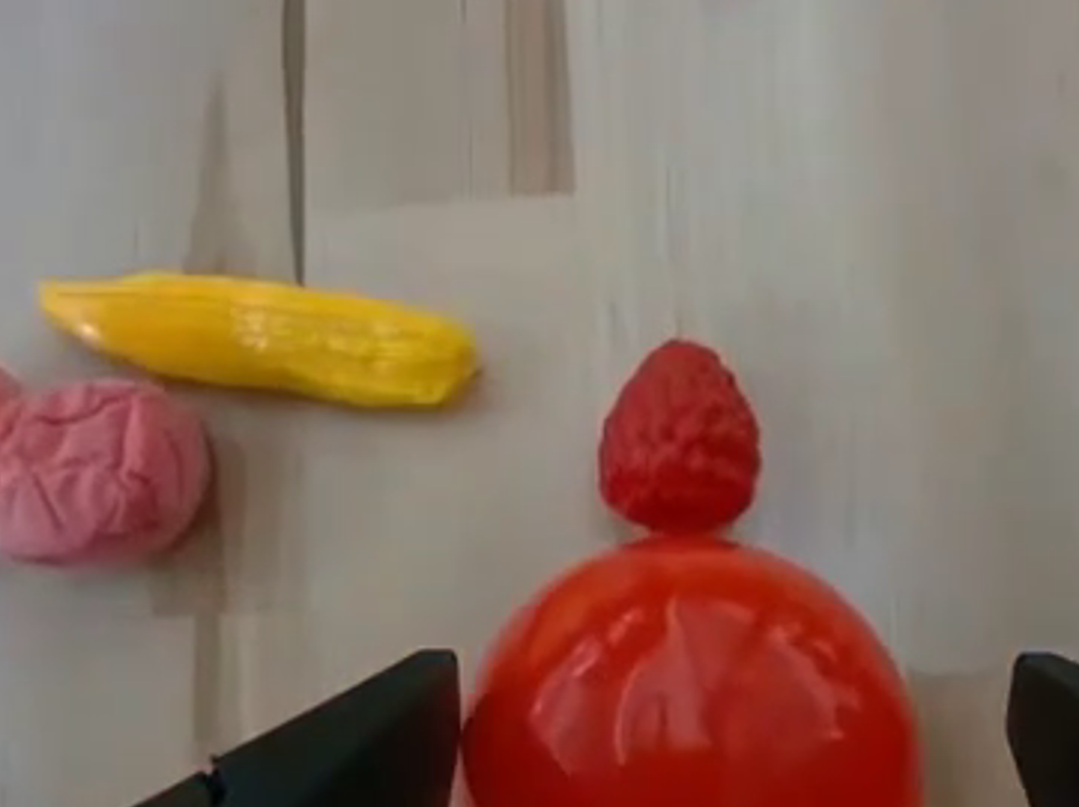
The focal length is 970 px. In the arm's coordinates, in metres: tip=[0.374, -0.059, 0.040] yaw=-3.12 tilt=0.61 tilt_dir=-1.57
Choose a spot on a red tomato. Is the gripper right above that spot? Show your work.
Red tomato: pixel (691, 769)
Where the gripper would land: (739, 692)
Offset right in the image: about -0.006 m
Offset up in the image: about -0.009 m
Image right, in the arm's axes = (cos(yaw), sin(yaw)) = (cos(-3.12), sin(-3.12)) = (-1.000, -0.022)
Image up, in the arm's axes = (-sin(yaw), cos(yaw)) = (0.022, -1.000)
Move = offset right * image right + offset up * image up = -0.006 * (-1.000, -0.022) + (-0.009) * (0.022, -1.000) = (0.006, 0.009) m
New position = tip + move = (0.374, -0.059) + (0.006, 0.009) = (0.380, -0.050) m
Length of the move = sqrt(0.006^2 + 0.009^2) = 0.011 m
Lined up (within 0.02 m)? 0.011 < 0.02, so yes
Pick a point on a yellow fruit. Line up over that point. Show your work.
Yellow fruit: pixel (234, 333)
Where the gripper would land: (739, 692)
Offset right in the image: about -0.070 m
Offset up in the image: about 0.054 m
Image right, in the arm's axes = (cos(yaw), sin(yaw)) = (cos(-3.12), sin(-3.12)) = (-1.000, -0.022)
Image up, in the arm's axes = (-sin(yaw), cos(yaw)) = (0.022, -1.000)
Move = offset right * image right + offset up * image up = -0.070 * (-1.000, -0.022) + 0.054 * (0.022, -1.000) = (0.071, -0.052) m
New position = tip + move = (0.374, -0.059) + (0.071, -0.052) = (0.445, -0.111) m
Length of the move = sqrt(0.071^2 + (-0.052)^2) = 0.088 m
Lined up already (within 0.02 m)? 0.088 >= 0.02, so no
